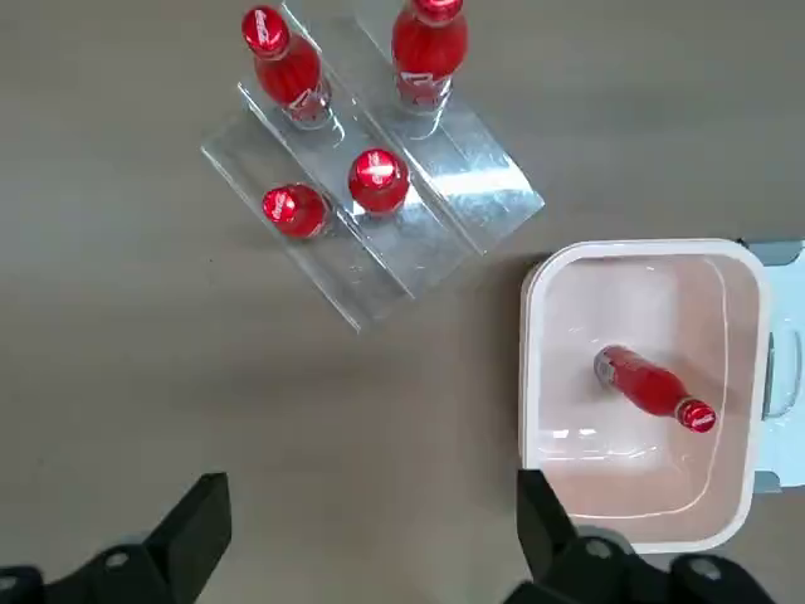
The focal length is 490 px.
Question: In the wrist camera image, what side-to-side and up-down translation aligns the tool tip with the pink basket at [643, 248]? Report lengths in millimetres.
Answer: 236 mm to the right, then 71 mm up

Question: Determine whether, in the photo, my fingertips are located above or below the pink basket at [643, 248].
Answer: Below

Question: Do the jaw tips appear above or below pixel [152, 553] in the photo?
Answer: Above

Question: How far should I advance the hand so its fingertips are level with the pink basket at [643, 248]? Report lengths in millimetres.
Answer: About 320 mm

